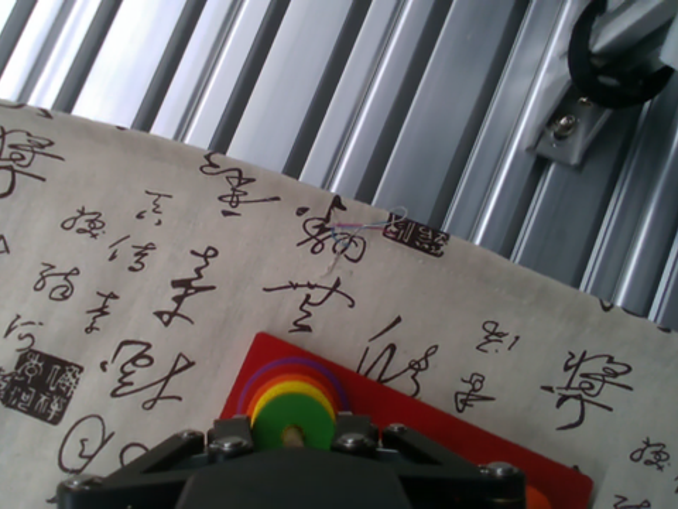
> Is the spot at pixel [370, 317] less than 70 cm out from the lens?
yes
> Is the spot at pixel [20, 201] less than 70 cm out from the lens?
yes
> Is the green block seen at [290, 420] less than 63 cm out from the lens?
yes
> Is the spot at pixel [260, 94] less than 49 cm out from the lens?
yes
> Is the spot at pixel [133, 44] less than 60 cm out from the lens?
yes
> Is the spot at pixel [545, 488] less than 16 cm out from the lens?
no
